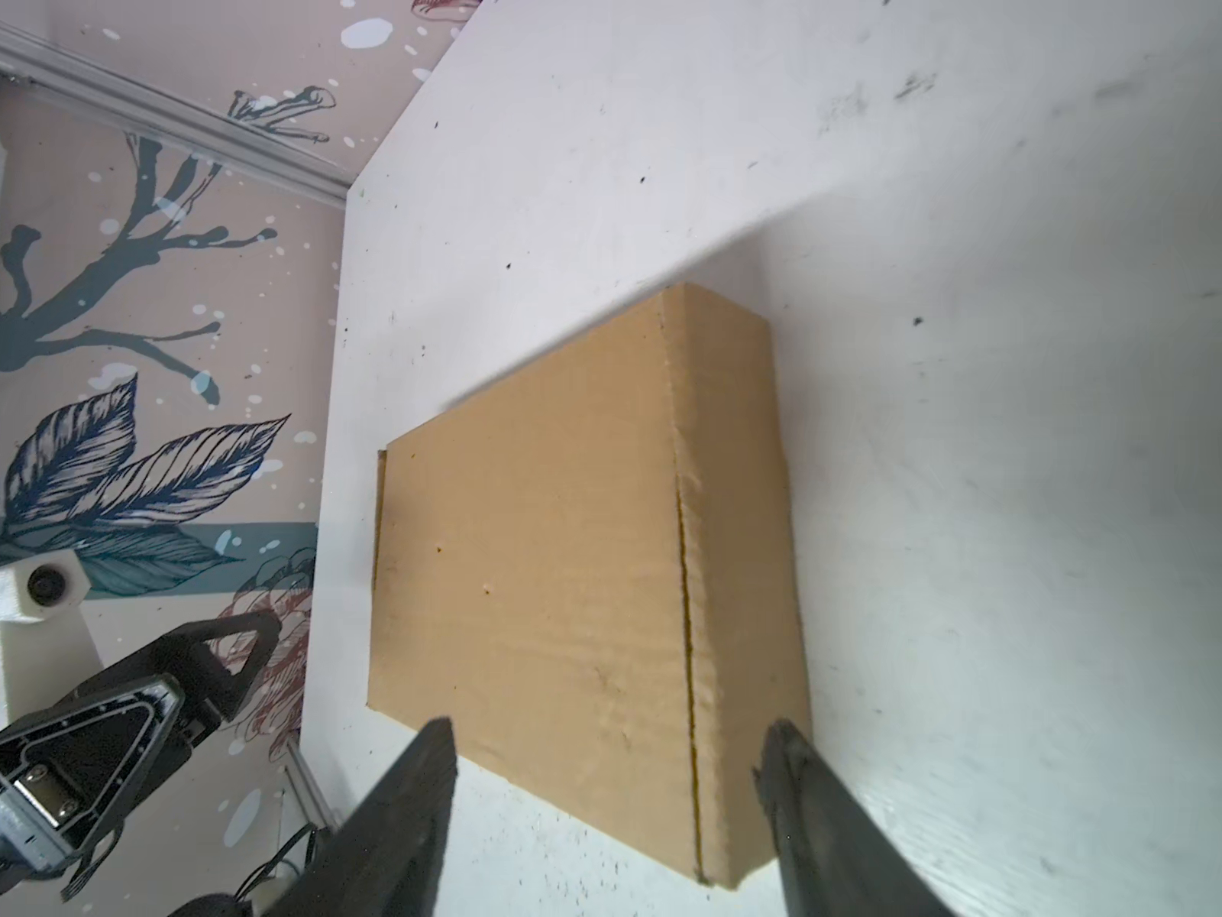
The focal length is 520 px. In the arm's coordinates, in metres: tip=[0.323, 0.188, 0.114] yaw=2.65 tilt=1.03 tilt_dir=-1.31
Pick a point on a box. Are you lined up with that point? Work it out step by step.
Box: at (537, 571)
Where the gripper would land if lowered vertically: (851, 669)
Error right in the picture ≈ -0.098 m
Error up in the picture ≈ 0.029 m
Picture right, in the arm's axes = (cos(yaw), sin(yaw)) = (cos(2.65), sin(2.65)) = (-0.882, 0.472)
Picture up, in the arm's axes = (-sin(yaw), cos(yaw)) = (-0.472, -0.882)
Move = error right × picture right + error up × picture up = -0.098 × (-0.882, 0.472) + 0.029 × (-0.472, -0.882) = (0.073, -0.072) m
Goal = tip + move = (0.323, 0.188) + (0.073, -0.072) = (0.396, 0.116) m
Length of the move = √(0.073² + (-0.072)²) = 0.103 m
Lined up (within 0.02 m)? 0.103 ≥ 0.02, so no
